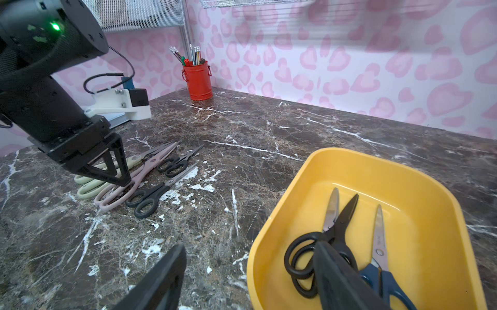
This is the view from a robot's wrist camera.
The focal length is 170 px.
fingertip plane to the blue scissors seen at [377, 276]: 5.3cm.
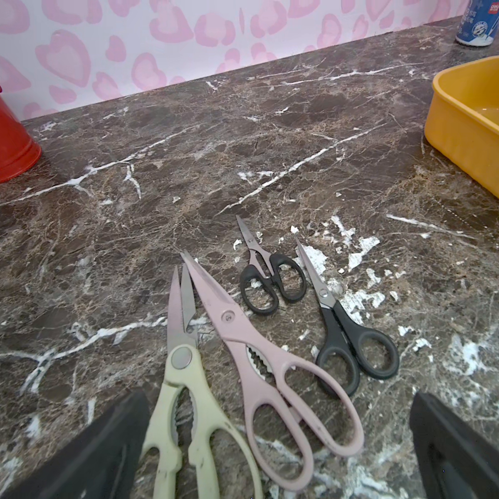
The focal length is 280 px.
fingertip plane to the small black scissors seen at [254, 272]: 15.8cm.
